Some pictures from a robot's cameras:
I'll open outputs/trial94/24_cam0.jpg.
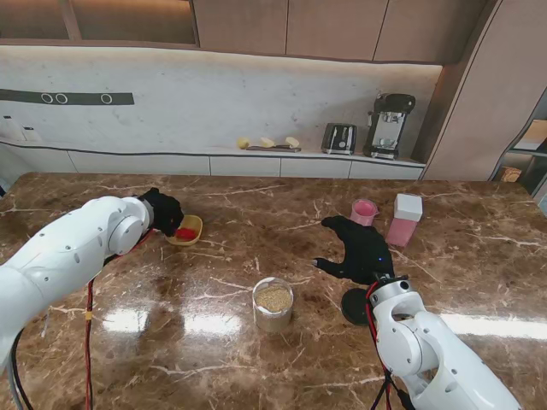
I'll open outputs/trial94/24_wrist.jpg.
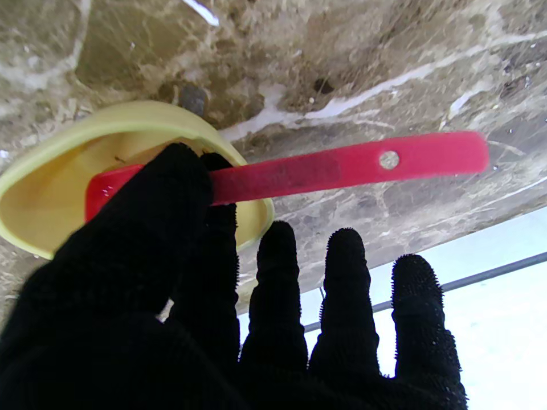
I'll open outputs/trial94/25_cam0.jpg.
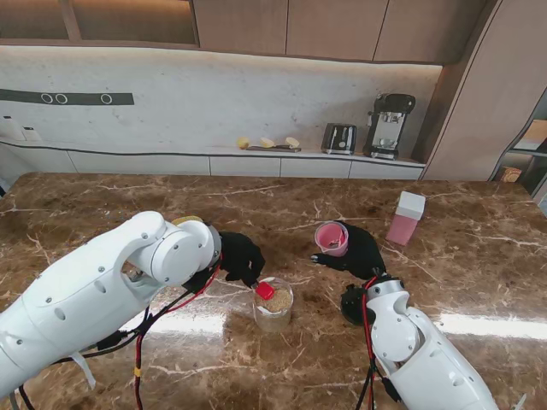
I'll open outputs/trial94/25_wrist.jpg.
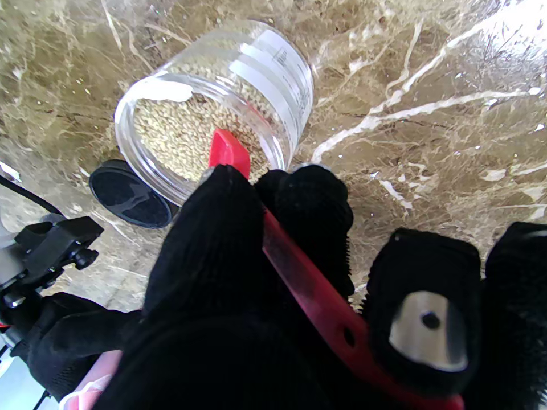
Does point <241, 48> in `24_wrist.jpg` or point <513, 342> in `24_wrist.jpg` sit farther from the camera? Point <513, 342> in `24_wrist.jpg` is more distant.
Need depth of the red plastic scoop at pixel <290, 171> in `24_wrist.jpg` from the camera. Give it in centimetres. Its depth is about 10.5 cm.
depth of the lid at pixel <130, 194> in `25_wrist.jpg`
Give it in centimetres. The lid at pixel <130, 194> in `25_wrist.jpg` sits about 33.6 cm away.
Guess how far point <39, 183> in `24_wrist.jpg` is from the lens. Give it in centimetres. I'd say 11.7 cm.
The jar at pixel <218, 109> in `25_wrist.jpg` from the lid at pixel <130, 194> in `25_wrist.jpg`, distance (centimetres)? Just about 22.6 cm.
